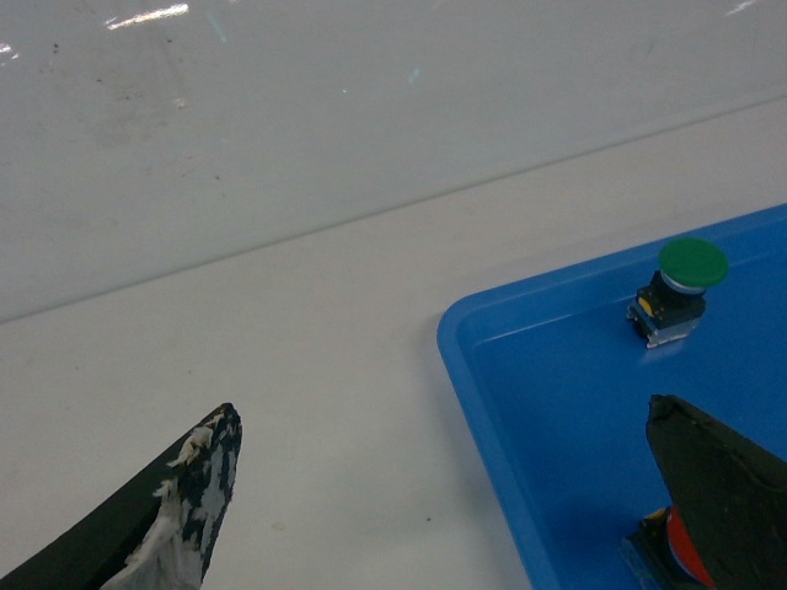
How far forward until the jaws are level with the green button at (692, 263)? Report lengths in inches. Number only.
7.6

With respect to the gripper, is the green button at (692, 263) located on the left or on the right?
right

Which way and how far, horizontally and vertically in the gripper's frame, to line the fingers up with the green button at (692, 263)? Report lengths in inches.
6.4 to the right, 2.2 down

